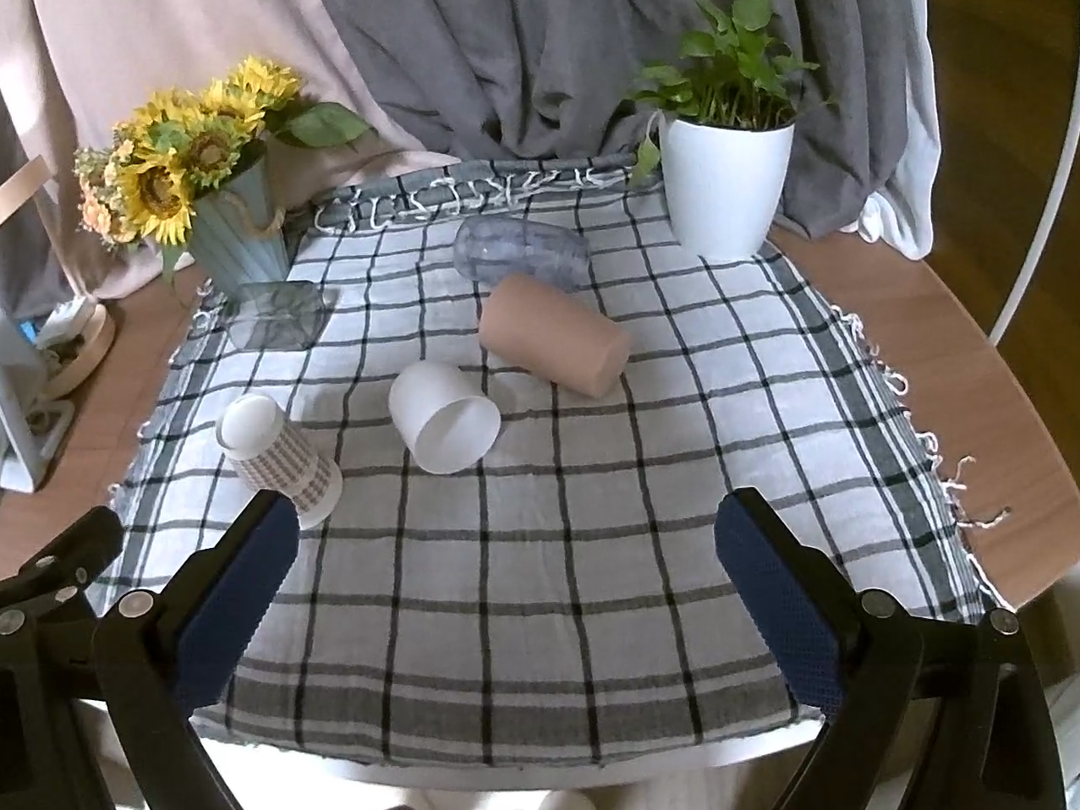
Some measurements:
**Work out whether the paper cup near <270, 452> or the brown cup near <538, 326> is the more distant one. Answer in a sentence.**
Depth comparison of the paper cup near <270, 452> and the brown cup near <538, 326>: the farther is the brown cup.

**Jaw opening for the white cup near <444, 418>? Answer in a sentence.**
The physical width of the white cup near <444, 418> comes out to 8.5 centimeters.

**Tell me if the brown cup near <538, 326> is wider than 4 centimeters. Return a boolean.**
True

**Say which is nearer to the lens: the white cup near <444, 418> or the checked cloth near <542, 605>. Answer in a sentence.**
Weighing the white cup near <444, 418> against the checked cloth near <542, 605> for camera distance, the nearer is the checked cloth.

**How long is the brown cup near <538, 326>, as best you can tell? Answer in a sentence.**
Measured along its longest side, the brown cup near <538, 326> is about 11.8 centimeters.

